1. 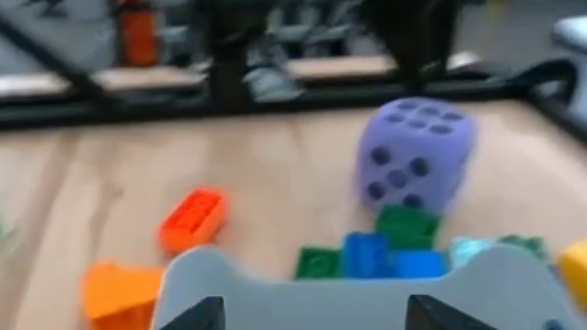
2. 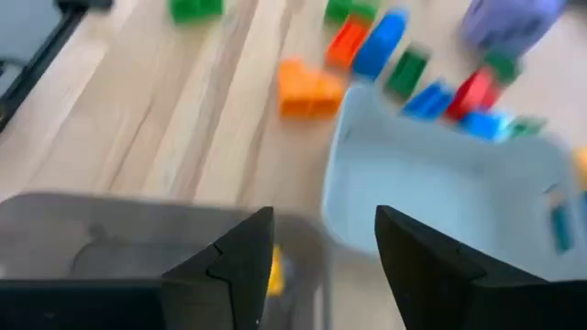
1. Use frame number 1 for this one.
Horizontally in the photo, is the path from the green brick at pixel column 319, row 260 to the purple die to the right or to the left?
Right.
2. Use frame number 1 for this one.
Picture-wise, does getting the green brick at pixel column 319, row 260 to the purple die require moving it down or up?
Up.
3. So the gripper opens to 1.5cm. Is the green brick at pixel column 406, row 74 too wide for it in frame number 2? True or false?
True.
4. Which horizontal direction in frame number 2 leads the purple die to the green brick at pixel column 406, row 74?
Left.
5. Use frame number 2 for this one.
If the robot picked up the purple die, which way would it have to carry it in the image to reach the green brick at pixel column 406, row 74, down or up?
Down.
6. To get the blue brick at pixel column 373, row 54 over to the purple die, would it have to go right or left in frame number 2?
Right.
